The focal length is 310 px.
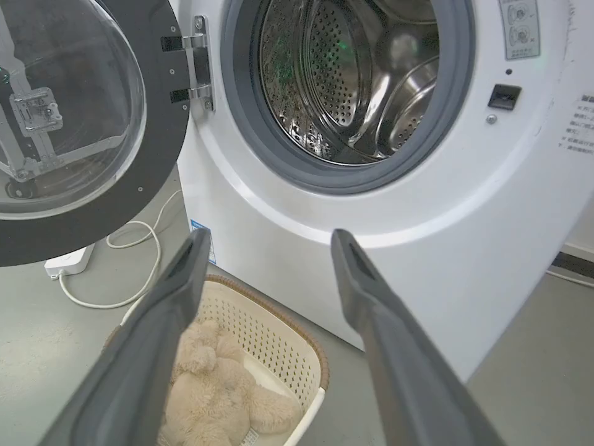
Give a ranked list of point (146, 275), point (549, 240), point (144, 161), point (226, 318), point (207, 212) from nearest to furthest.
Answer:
point (549, 240)
point (144, 161)
point (226, 318)
point (207, 212)
point (146, 275)

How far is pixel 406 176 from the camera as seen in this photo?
39.4 cm

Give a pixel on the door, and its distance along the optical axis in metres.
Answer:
(15, 118), 0.328 metres

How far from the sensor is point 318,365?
1.390ft

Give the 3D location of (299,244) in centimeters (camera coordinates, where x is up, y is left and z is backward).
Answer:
(-3.6, -0.3, -52.6)

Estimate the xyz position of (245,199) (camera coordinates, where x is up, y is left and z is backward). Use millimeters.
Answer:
(43, 95, -552)

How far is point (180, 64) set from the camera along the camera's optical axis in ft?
1.46

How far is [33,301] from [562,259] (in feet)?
4.29

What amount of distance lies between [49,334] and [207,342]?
395 millimetres

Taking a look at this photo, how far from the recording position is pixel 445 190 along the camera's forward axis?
1.222ft

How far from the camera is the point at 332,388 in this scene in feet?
1.79

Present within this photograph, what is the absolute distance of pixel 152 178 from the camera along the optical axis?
1.602 ft

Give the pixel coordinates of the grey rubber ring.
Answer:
[241, 93]

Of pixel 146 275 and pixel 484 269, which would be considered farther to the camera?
pixel 146 275

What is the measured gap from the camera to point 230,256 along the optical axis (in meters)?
0.67

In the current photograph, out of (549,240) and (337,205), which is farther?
(337,205)

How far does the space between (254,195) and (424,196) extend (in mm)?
284

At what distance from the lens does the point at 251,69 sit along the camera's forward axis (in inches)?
19.22

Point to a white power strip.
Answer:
(68, 263)

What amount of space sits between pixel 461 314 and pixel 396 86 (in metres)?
0.50
